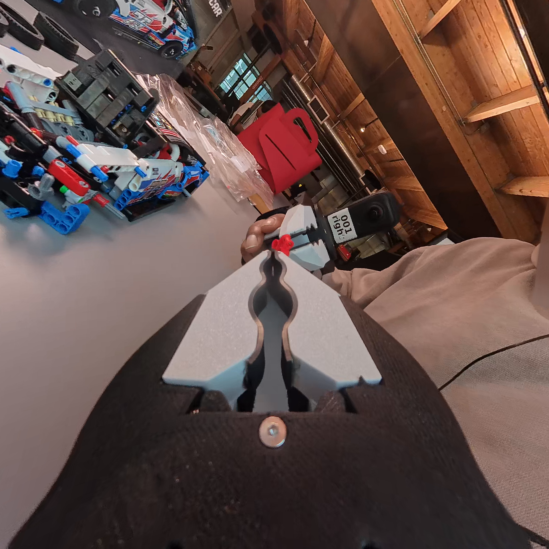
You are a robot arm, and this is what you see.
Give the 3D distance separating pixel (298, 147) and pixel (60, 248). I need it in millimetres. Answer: 1011 millimetres
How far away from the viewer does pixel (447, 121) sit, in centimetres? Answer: 327.0 centimetres
